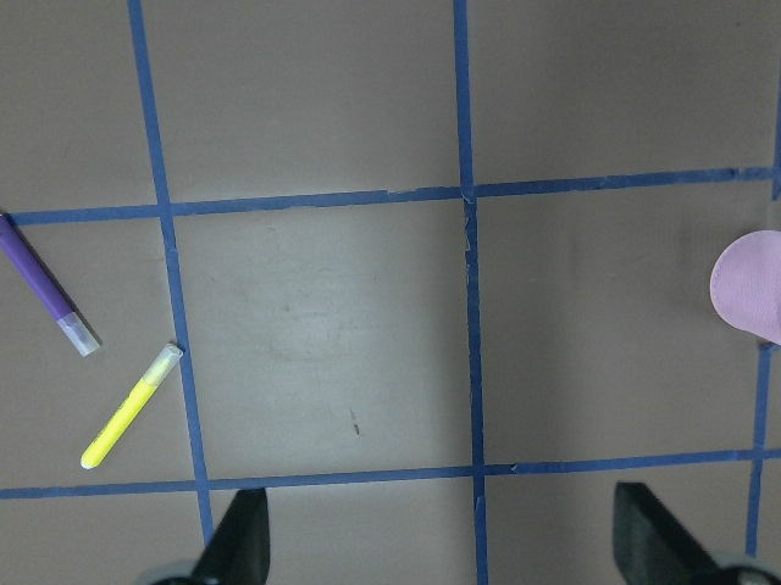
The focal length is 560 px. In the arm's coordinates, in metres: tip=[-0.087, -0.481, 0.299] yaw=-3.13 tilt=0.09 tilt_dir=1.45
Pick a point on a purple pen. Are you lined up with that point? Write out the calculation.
Purple pen: pixel (42, 287)
Going straight down, the gripper lands at: (413, 292)
Error right in the picture: about -0.299 m
Error up in the picture: about 0.007 m
Picture right, in the arm's axes = (cos(yaw), sin(yaw)) = (cos(-3.13), sin(-3.13)) = (-1.000, -0.012)
Picture up, in the arm's axes = (-sin(yaw), cos(yaw)) = (0.012, -1.000)
Move = error right * picture right + error up * picture up = -0.299 * (-1.000, -0.012) + 0.007 * (0.012, -1.000) = (0.299, -0.003) m
Target = tip + move = (-0.087, -0.481) + (0.299, -0.003) = (0.212, -0.484) m
Length of the move = sqrt(0.299^2 + (-0.003)^2) = 0.299 m
Lined up (within 0.02 m)? 0.299 >= 0.02, so no
